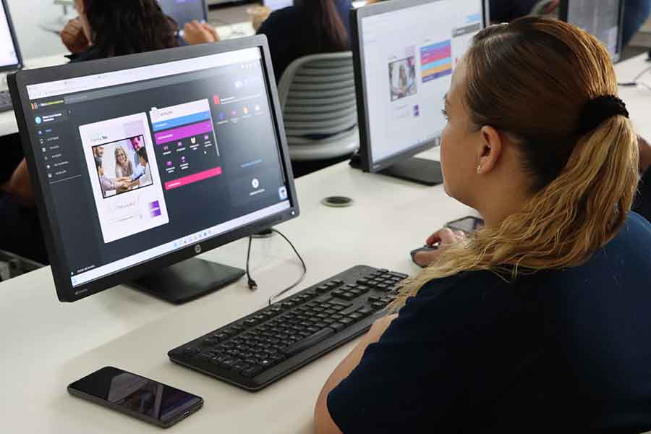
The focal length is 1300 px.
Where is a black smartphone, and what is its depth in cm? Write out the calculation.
Location: (136, 396)
Endpoints: (69, 385), (200, 408)
Span in the image = sqrt((200 - 69)**2 + (408 - 385)**2) = 133 px
Real span ~ 17.7 cm
Distance from the camera = focal length * real span / span in the image = 1300 * 17.7 / 133 = 173.0 cm
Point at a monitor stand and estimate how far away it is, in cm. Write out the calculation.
Location: (186, 281)
Endpoints: (129, 283), (243, 272)
Span in the image = sqrt((243 - 129)**2 + (283 - 272)**2) = 115 px
Real span ~ 18.4 cm
Distance from the camera = focal length * real span / span in the image = 1300 * 18.4 / 115 = 208.0 cm
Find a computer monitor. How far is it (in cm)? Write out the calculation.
Location: (154, 164)
Endpoints: (39, 214), (280, 112)
Span in the image = sqrt((280 - 39)**2 + (214 - 112)**2) = 262 px
Real span ~ 39.7 cm
Distance from the camera = focal length * real span / span in the image = 1300 * 39.7 / 262 = 197.0 cm
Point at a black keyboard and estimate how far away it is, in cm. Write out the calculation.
Location: (291, 328)
Endpoints: (172, 361), (406, 276)
Span in the image = sqrt((406 - 172)**2 + (361 - 276)**2) = 249 px
Real span ~ 35.9 cm
Distance from the camera = focal length * real span / span in the image = 1300 * 35.9 / 249 = 187.4 cm
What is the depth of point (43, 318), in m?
1.995
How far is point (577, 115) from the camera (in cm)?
155.4
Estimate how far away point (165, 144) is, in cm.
197.8
